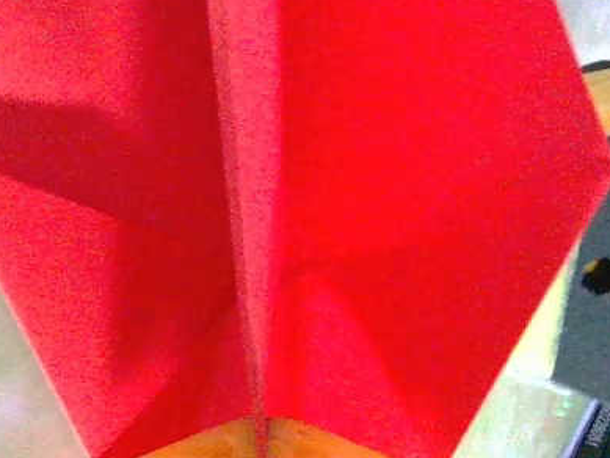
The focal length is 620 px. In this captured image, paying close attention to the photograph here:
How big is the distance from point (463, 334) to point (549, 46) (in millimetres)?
41

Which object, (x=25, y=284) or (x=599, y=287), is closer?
(x=25, y=284)

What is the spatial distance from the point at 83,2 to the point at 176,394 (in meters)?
0.06

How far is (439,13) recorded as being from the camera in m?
0.08

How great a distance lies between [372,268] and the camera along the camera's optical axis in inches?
3.62

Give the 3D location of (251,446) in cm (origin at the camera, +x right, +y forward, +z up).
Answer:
(-0.7, 8.0, -2.8)

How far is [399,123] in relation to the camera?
3.33 inches

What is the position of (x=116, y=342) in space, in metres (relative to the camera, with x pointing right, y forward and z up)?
(-0.027, 0.086, -0.016)

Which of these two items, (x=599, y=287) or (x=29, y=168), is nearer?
(x=29, y=168)

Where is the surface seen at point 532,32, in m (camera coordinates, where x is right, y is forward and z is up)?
(0.028, 0.079, 0.025)

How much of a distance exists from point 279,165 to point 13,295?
0.04 metres

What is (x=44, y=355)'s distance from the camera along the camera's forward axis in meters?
0.08

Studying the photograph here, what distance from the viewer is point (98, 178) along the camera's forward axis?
8.0cm

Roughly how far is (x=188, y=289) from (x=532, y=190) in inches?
1.97

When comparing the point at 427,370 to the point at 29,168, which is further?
the point at 427,370

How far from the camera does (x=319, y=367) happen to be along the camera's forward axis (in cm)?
9.7

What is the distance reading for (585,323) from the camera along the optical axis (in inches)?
3.86

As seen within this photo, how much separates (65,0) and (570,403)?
31.2 centimetres

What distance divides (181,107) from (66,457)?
0.05 m

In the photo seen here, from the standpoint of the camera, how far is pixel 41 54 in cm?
7.3

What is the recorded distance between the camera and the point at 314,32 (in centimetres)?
8.3
